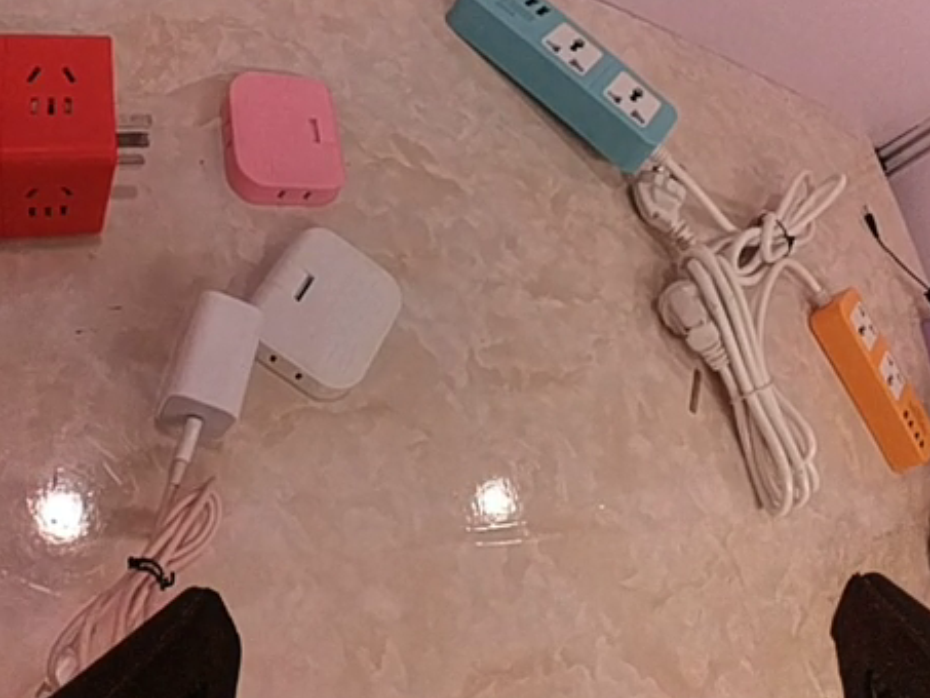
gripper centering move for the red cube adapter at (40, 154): 16 cm left and 3 cm up
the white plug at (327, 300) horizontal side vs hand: left
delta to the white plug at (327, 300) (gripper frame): 8 cm left, 6 cm down and 20 cm forward
